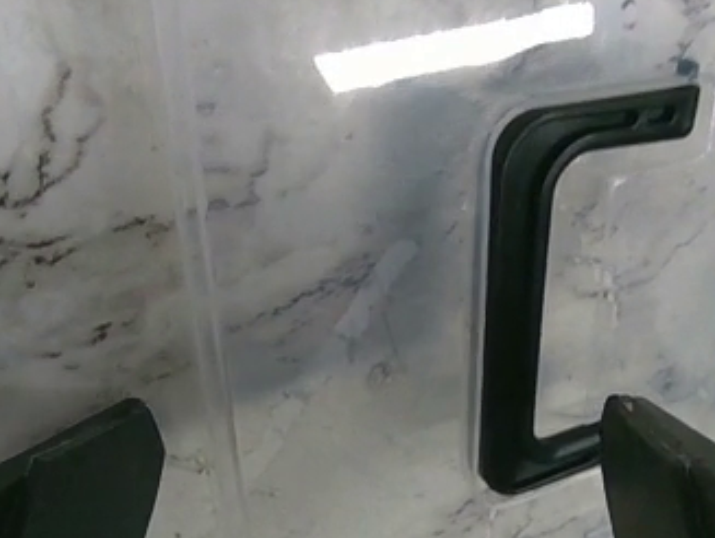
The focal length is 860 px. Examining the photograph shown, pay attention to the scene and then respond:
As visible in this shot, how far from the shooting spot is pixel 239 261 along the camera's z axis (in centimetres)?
14.7

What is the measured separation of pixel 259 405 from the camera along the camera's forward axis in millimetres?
162

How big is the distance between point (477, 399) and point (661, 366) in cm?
5.2

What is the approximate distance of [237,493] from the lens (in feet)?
0.553

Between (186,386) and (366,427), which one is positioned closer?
(186,386)

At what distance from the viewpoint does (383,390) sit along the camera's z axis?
0.172 m

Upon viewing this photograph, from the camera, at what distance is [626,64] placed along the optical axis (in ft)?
0.529

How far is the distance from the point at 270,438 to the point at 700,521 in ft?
0.296

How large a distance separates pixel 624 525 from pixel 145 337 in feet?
0.276

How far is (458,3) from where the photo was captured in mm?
143

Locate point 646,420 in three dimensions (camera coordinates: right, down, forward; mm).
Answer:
(43, 23, 125)

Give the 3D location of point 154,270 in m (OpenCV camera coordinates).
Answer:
(-0.033, 0.000, 0.142)

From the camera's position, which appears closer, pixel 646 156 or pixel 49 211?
pixel 49 211

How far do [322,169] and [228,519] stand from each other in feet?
0.241

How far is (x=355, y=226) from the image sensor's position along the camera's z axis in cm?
15.3

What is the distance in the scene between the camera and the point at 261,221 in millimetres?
146

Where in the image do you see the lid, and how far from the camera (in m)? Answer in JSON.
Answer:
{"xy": [346, 429], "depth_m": 0.173}

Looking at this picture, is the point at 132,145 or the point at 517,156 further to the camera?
the point at 517,156
